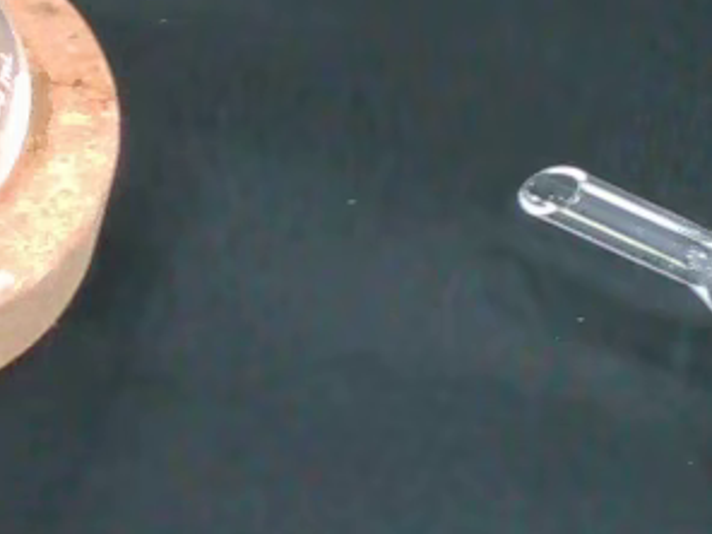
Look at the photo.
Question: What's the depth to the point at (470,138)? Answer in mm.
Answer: Close to 291 mm.

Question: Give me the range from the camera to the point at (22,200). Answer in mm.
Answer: Around 223 mm.

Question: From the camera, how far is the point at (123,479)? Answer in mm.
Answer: Its depth is about 240 mm.

